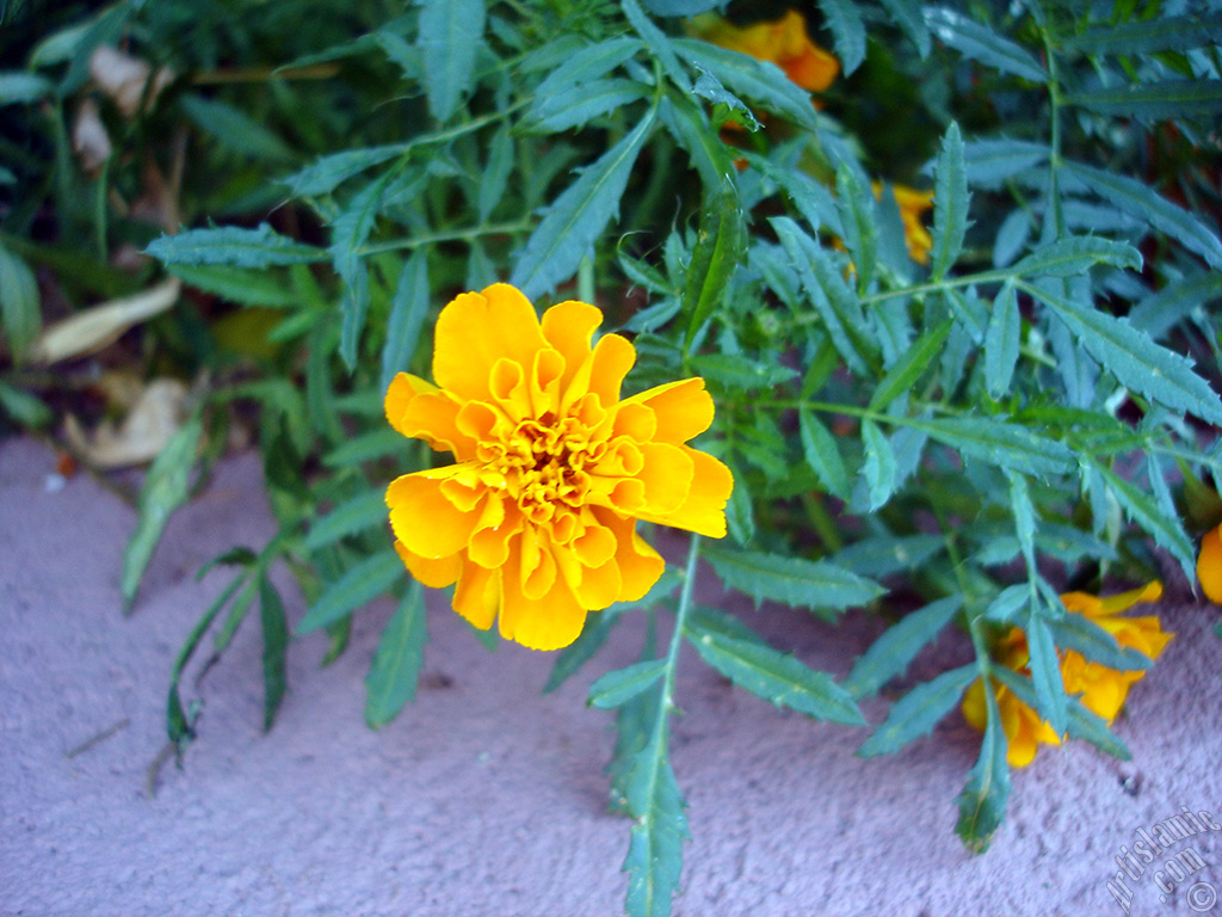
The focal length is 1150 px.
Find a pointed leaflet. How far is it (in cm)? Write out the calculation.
Pixel: (159, 502)
Endpoints: (124, 609), (196, 416)
Apparent size = √((196 − 124)² + (609 − 416)²) = 206 px
Physical size ≈ 3.0 cm
Distance = focal length × physical size / apparent size = 1150 × 3.0 / 206 = 16.7 cm
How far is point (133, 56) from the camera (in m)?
0.19
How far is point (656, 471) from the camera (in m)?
0.11
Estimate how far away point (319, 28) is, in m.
0.18
